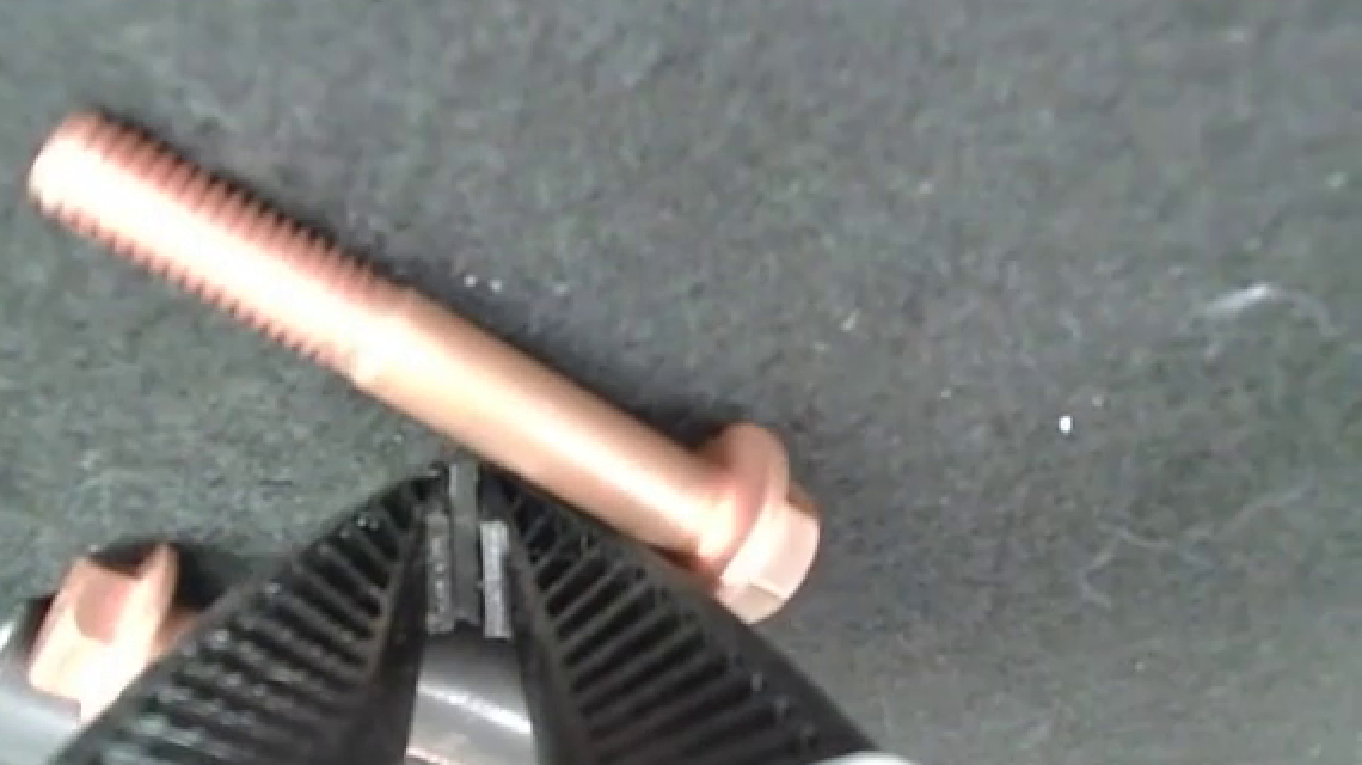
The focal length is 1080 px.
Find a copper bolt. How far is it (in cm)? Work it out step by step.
Pixel: (407, 359)
Endpoints: (66, 122), (813, 558)
Size in the image = √((813 - 66)² + (558 - 122)²) = 865 px
Physical size ≈ 9.5 cm
Distance from the camera = focal length · physical size / size in the image = 1080 · 9.5 / 865 = 11.9 cm
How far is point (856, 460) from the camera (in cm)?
14.1
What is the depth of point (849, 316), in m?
0.13
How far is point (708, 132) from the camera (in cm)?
11.4
